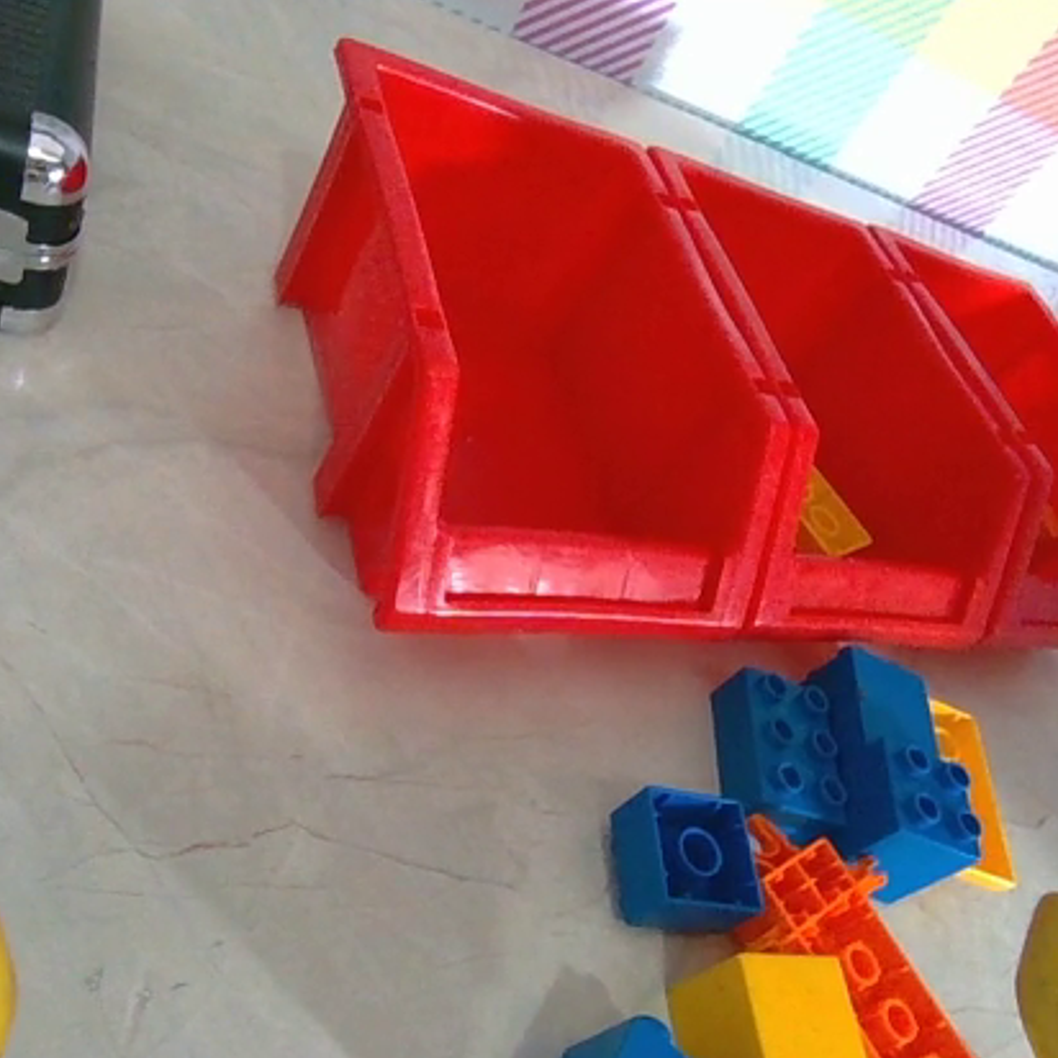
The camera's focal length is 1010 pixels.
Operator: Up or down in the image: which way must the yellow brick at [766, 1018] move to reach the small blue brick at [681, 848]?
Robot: up
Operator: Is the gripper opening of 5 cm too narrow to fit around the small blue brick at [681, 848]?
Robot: no
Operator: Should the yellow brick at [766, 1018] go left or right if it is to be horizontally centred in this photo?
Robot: left
